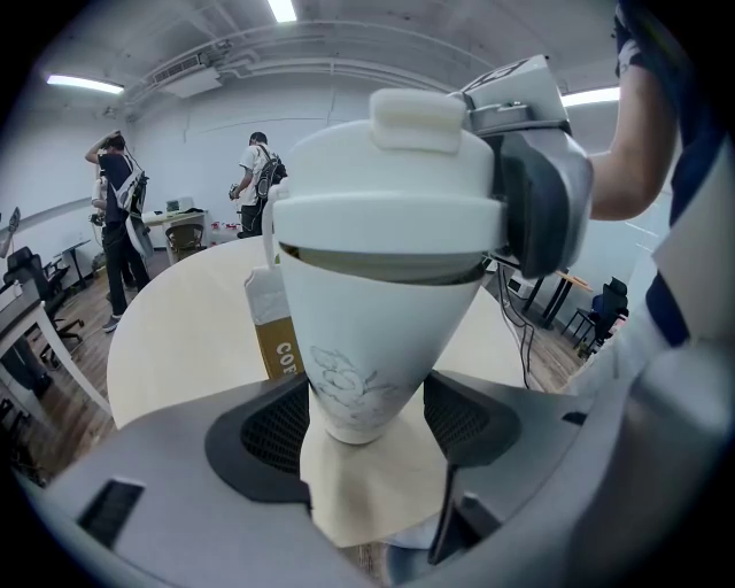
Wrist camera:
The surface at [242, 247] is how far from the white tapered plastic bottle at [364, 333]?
0.707 metres

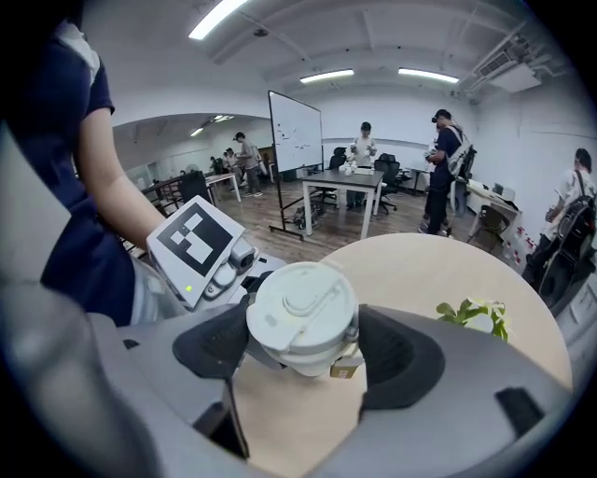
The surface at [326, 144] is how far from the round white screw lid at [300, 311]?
4.494 metres

